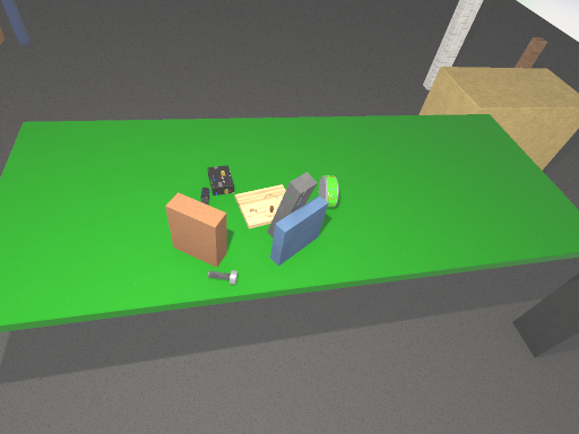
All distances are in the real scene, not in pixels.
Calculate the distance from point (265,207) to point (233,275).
Around 23.0 centimeters.
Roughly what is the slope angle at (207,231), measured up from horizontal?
Around 89 degrees.
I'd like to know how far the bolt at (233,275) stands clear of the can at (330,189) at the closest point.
Around 29.7 centimeters.
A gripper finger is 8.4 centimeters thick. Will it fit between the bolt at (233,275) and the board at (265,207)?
Yes.
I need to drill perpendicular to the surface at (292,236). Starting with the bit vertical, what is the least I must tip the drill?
Around 90 degrees.
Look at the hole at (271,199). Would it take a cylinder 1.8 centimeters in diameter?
Yes.
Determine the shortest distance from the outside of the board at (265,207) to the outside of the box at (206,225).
Around 9.1 centimeters.
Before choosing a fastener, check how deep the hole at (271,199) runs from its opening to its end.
Around 0.3 centimeters.
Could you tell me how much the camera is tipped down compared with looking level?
Around 49 degrees.
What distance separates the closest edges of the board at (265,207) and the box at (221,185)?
Around 1.7 centimeters.
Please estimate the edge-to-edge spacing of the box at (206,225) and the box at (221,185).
Around 14.4 centimeters.
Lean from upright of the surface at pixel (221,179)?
Around 90 degrees.
